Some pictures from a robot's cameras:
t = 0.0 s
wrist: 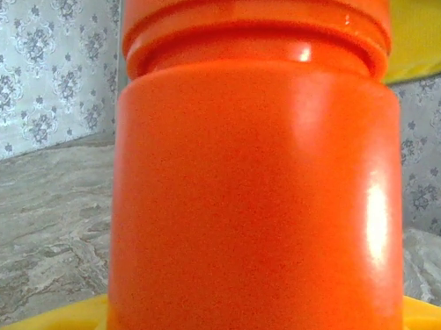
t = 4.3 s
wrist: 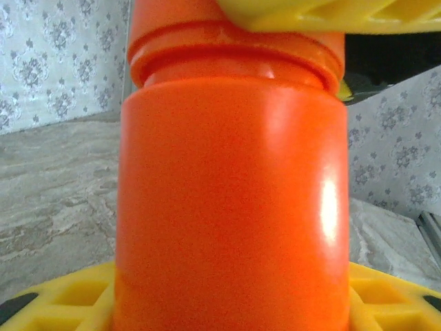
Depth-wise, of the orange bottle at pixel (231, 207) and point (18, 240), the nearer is the orange bottle at pixel (231, 207).
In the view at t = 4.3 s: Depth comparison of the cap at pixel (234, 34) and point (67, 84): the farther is point (67, 84).
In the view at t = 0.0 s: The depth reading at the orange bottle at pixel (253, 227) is 45 mm.
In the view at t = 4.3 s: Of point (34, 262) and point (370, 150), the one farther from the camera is point (370, 150).
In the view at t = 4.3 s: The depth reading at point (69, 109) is 560 mm.
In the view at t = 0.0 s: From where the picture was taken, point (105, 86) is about 693 mm away.
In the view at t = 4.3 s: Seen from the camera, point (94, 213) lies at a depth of 330 mm.
